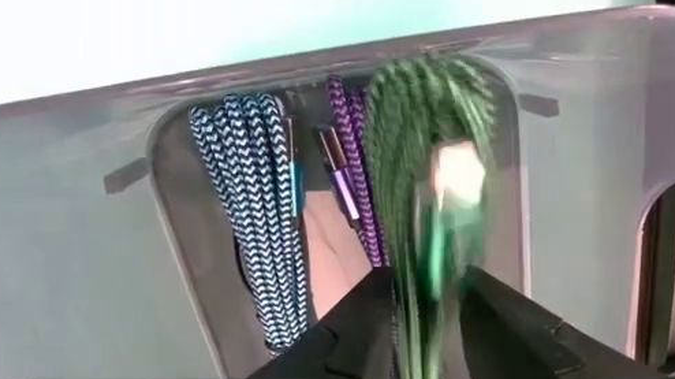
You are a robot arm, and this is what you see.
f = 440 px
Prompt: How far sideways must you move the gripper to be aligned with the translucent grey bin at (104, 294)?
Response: 11.0 cm to the left

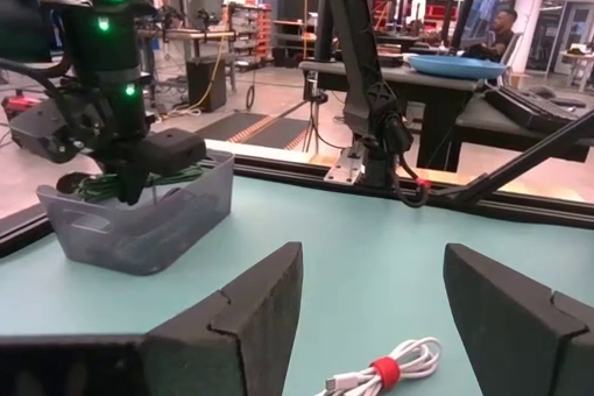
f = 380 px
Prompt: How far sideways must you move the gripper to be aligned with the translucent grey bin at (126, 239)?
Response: 24.5 cm to the left

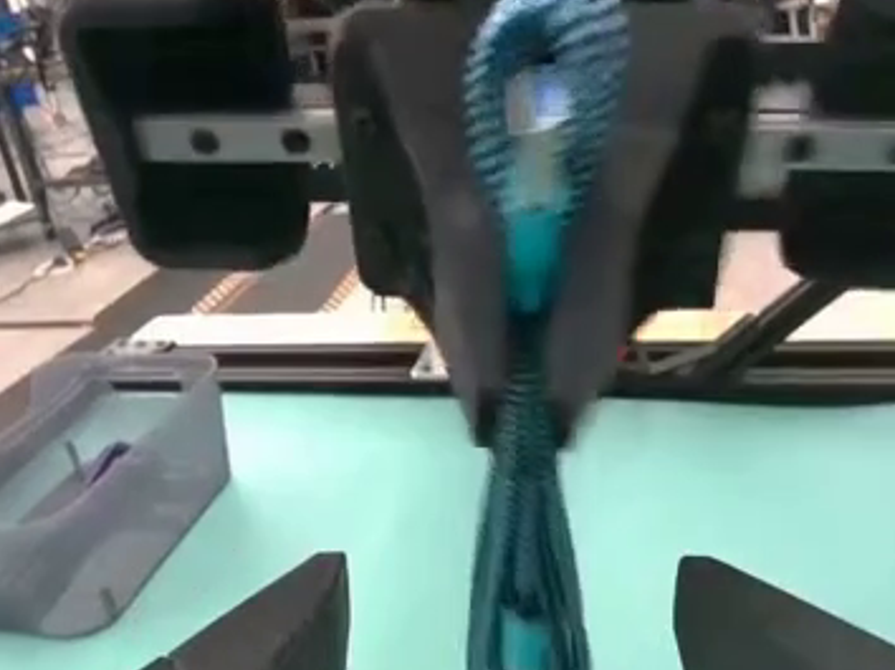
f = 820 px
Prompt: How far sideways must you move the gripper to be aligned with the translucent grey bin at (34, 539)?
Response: 23.0 cm to the left

